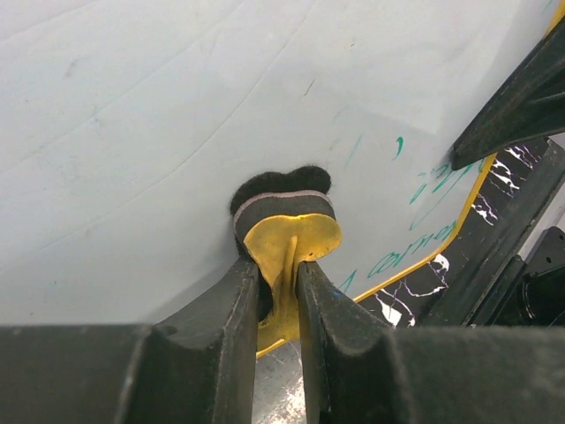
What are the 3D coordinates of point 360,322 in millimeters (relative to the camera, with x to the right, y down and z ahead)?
(16, 23, 80)

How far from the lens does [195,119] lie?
0.10 m

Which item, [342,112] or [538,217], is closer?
[342,112]

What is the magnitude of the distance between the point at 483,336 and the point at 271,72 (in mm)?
85

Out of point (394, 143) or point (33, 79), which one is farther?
point (394, 143)

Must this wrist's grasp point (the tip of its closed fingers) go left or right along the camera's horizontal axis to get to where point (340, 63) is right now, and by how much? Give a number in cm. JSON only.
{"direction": "right", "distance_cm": 1.9}

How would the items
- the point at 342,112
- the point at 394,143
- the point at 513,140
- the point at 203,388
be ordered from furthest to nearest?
the point at 513,140, the point at 394,143, the point at 342,112, the point at 203,388

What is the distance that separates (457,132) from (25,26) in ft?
0.51

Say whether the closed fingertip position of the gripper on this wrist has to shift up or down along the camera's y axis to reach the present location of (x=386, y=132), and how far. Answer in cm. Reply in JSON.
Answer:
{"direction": "up", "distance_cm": 4.9}

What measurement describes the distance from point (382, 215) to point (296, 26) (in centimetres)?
11.5

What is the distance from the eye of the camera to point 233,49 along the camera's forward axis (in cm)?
9.2

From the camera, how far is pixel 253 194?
127 millimetres

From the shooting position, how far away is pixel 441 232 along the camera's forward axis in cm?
24.7

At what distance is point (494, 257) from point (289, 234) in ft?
1.12

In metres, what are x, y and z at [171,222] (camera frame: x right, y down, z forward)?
(-0.034, 0.003, 0.117)

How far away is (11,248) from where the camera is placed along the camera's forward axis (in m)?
0.10

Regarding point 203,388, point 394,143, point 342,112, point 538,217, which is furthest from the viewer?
point 538,217

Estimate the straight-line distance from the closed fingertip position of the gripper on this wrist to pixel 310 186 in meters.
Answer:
0.03

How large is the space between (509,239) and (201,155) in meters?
0.40

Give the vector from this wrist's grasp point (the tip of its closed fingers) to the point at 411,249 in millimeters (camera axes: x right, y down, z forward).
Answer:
(84, 5, 93)

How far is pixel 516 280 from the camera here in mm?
376

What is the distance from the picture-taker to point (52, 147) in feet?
0.32

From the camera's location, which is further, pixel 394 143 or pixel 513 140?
pixel 513 140

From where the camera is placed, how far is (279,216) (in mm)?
119

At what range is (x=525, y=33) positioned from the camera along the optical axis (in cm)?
14.2

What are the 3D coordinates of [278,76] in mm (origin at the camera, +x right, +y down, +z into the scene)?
(-1, -36, 103)

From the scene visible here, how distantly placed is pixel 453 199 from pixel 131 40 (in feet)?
0.61
